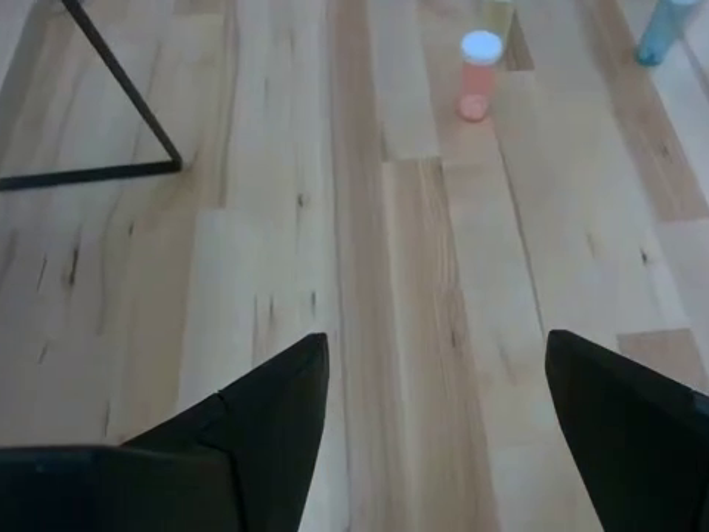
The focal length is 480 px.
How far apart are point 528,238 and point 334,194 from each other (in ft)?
0.452

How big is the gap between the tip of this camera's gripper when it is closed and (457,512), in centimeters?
17.8

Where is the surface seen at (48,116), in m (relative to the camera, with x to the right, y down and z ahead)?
(-0.246, -0.121, 0.406)

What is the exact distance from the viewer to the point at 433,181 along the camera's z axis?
34.1 cm

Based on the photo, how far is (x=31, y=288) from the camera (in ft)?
1.091

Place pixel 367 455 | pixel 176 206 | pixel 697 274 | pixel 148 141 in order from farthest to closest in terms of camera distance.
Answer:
1. pixel 148 141
2. pixel 176 206
3. pixel 697 274
4. pixel 367 455

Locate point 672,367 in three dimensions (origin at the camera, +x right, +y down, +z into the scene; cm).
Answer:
(18.8, 6.0, 26.5)

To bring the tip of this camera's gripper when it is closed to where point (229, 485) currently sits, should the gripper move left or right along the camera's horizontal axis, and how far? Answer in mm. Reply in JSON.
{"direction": "left", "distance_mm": 34}

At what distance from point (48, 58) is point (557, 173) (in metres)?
0.441

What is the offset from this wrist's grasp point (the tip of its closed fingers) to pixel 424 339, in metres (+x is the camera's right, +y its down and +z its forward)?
(0.024, 0.024, 0.181)

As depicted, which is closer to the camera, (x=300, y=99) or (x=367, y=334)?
(x=367, y=334)

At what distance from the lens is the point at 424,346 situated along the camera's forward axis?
11.30 inches

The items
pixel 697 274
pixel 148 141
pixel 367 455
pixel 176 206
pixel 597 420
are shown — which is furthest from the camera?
pixel 148 141

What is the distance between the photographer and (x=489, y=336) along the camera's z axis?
28.6 cm

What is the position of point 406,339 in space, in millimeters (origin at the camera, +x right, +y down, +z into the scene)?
(32, 45, 290)

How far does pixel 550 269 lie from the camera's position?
30.1cm

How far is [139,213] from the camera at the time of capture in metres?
0.353

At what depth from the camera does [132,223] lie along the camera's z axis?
0.349 m

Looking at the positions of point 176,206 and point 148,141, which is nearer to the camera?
point 176,206

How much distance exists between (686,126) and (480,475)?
300 mm

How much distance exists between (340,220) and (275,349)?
0.322 ft

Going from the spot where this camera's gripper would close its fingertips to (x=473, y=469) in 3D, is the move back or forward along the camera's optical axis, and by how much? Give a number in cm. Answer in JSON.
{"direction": "forward", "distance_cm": 14.5}

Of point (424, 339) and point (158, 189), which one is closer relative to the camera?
point (424, 339)

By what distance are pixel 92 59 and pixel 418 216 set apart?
324 mm

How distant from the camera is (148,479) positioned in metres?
0.044

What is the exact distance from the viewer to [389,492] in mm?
253

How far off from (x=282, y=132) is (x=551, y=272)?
0.224 m
